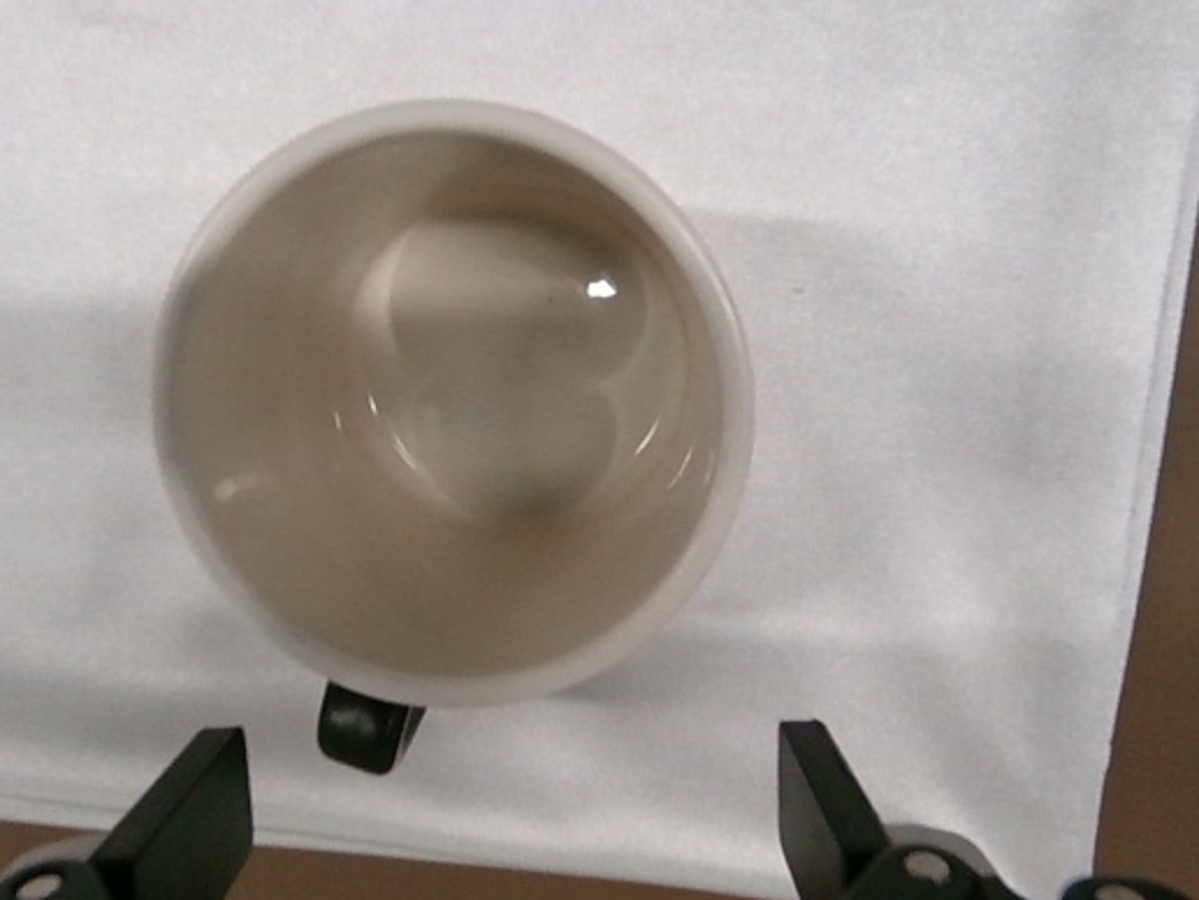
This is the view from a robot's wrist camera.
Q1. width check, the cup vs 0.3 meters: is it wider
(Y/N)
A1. N

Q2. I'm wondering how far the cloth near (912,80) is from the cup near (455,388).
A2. Around 0.128 meters

